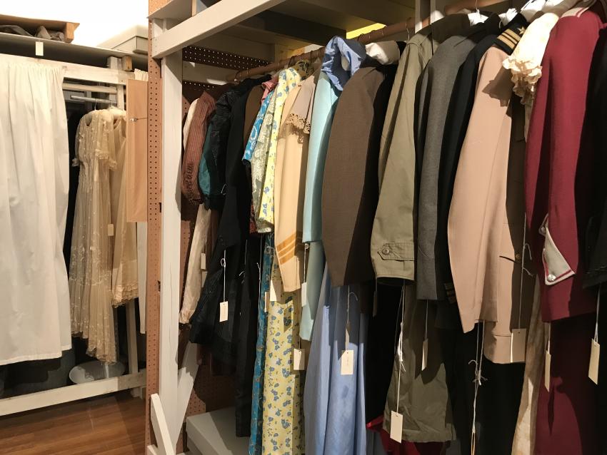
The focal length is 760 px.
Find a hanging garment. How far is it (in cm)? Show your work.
Pixel: (490, 215)
Edge pixels: (493, 46), (493, 360)
Apparent size = 360 − 46 = 314 px
Real size ≈ 69.6 cm
Distance from the camera = focal length × real size / apparent size = 760 × 69.6 / 314 = 168.5 cm
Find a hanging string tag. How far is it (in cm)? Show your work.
Pixel: (395, 413)
Edge pixels: (395, 441), (403, 285)
Apparent size = √((403 − 395)² + (441 − 285)²) = 156 px
Real size ≈ 38.3 cm
Distance from the camera = focal length × real size / apparent size = 760 × 38.3 / 156 = 186.6 cm
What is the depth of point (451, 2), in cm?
194.8
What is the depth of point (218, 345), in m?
2.73
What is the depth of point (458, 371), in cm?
185.7
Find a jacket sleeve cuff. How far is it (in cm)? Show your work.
Pixel: (553, 259)
Edge pixels: (544, 218), (559, 282)
Apparent size = √((559 − 544)² + (282 − 218)²) = 66 px
Real size ≈ 13.4 cm
Distance from the camera = focal length × real size / apparent size = 760 × 13.4 / 66 = 154.3 cm
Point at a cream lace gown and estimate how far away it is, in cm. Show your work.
Pixel: (93, 237)
Edge pixels: (93, 354), (95, 110)
Apparent size = √((95 − 93)² + (354 − 110)²) = 244 px
Real size ≈ 121.6 cm
Distance from the camera = focal length × real size / apparent size = 760 × 121.6 / 244 = 378.8 cm
